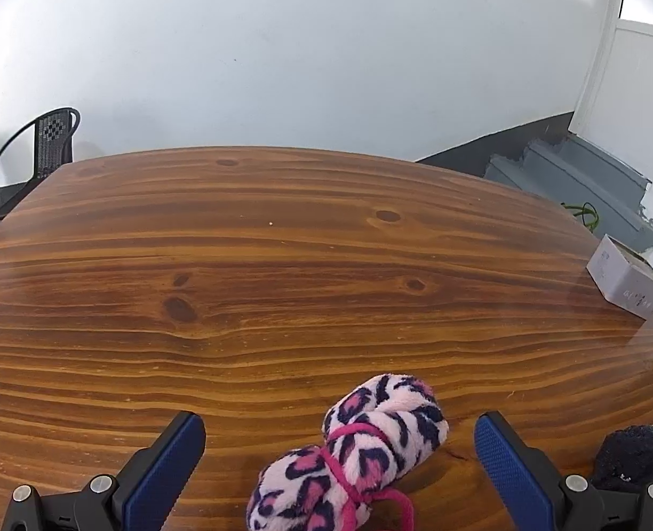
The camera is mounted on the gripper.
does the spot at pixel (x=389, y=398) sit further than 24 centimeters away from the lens No
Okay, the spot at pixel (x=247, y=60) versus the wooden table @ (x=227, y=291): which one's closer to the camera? The wooden table @ (x=227, y=291)
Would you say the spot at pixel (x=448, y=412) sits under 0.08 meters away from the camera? No
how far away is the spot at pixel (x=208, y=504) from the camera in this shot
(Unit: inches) About 4.2 inches
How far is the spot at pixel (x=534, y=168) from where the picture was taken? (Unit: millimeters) About 1519 millimeters
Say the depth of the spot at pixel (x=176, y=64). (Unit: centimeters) About 127.6 centimeters
